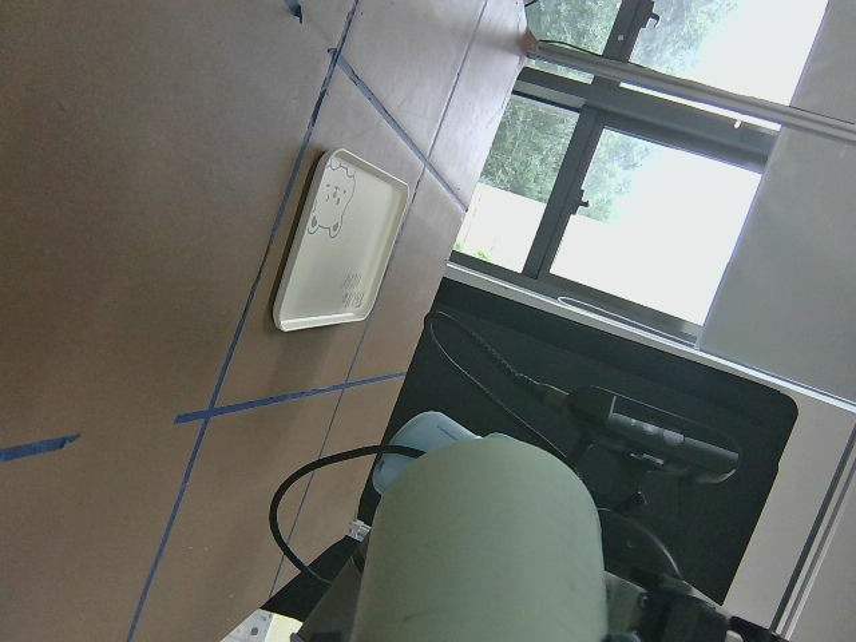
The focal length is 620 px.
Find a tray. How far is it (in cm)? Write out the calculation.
Pixel: (352, 214)
Endpoints: (317, 326), (369, 164)
Size in the image = sqrt((369 - 317)**2 + (326 - 164)**2) = 170 px
Physical size ~ 22.3 cm
Depth = focal length * physical size / size in the image = 620 * 22.3 / 170 = 81.3 cm
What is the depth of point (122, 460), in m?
0.545
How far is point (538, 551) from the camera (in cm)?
19.0
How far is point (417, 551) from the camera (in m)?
0.192
